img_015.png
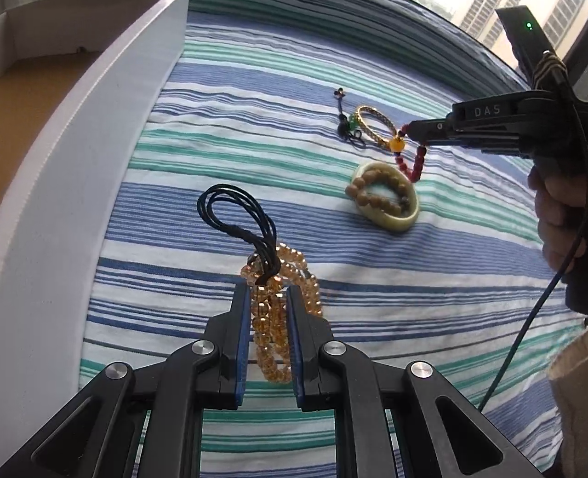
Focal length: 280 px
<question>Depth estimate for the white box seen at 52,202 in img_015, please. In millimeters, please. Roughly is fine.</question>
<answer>94 mm</answer>
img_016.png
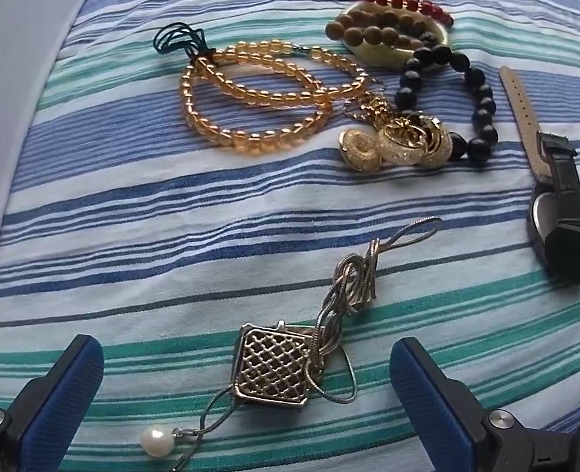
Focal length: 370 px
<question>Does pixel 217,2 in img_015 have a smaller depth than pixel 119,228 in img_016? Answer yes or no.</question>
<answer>no</answer>
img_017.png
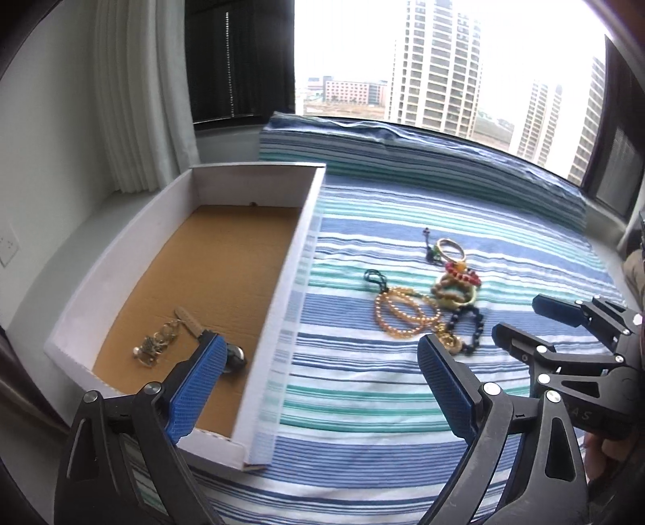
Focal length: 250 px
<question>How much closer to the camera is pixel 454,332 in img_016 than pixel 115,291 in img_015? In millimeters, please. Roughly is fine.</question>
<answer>29 mm</answer>
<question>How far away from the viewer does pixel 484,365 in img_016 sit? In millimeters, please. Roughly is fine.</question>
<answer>120 mm</answer>
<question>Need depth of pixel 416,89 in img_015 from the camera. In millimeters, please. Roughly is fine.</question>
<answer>440 mm</answer>
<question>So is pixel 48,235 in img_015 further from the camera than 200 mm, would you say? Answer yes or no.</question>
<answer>no</answer>
